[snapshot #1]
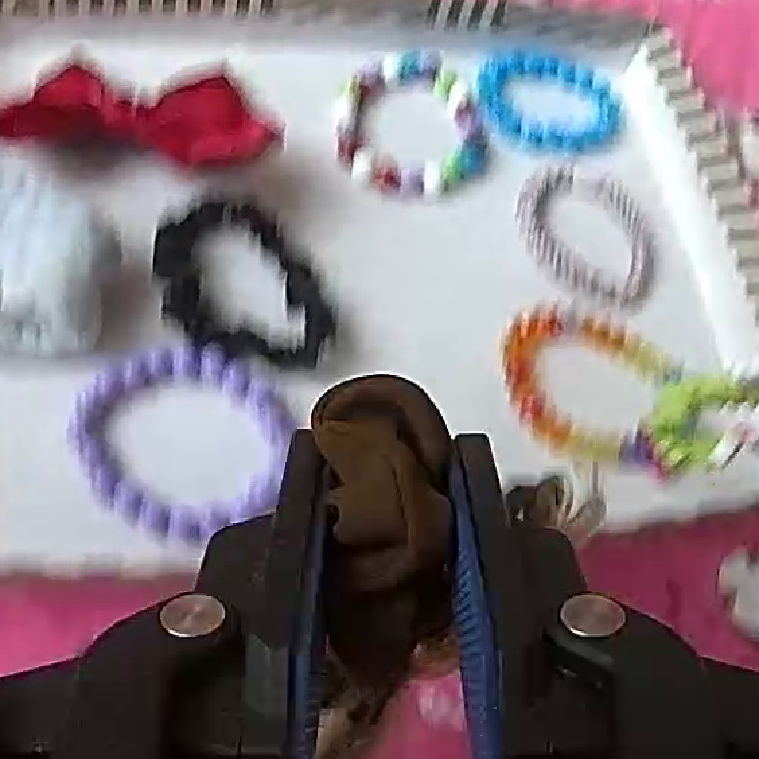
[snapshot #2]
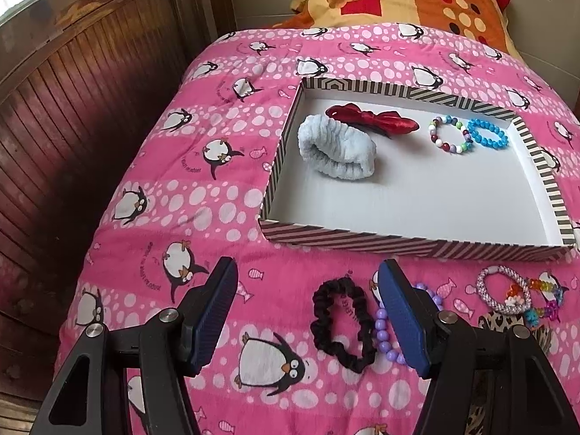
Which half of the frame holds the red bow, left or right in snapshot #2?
Right.
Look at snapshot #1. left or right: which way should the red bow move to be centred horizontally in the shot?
Right.
